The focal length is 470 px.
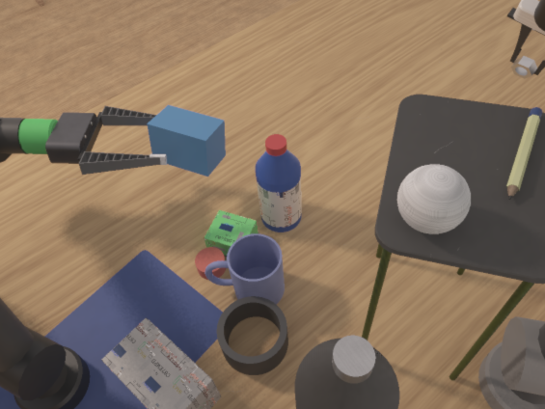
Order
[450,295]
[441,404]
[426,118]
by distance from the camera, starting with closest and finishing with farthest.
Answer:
1. [426,118]
2. [441,404]
3. [450,295]

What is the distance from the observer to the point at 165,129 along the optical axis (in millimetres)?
675

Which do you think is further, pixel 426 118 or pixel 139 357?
pixel 139 357

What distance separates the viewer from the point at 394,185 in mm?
435

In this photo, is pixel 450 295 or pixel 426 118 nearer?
pixel 426 118

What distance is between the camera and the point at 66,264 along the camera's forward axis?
0.764 m

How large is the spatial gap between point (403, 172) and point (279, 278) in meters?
0.273

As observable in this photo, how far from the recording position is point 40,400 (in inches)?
23.57

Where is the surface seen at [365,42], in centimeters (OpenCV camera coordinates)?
(20.9, -36.4, 107.6)

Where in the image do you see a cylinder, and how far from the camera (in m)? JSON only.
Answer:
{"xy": [206, 259], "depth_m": 0.727}

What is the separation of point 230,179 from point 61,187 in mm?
312

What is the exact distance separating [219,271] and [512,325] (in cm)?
40.2

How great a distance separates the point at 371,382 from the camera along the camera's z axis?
1.152 ft

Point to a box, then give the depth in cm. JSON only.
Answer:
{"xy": [229, 231], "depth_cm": 73.8}

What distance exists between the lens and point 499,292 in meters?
0.691

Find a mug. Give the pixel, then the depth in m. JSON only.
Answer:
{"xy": [253, 265], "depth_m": 0.731}

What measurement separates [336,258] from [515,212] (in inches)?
14.13

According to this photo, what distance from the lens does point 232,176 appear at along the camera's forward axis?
858mm

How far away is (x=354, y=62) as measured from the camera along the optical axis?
1.037 meters

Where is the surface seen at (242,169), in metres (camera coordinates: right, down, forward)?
(-0.055, -0.064, 0.867)

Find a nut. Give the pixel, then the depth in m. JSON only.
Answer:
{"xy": [524, 67], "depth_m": 0.794}
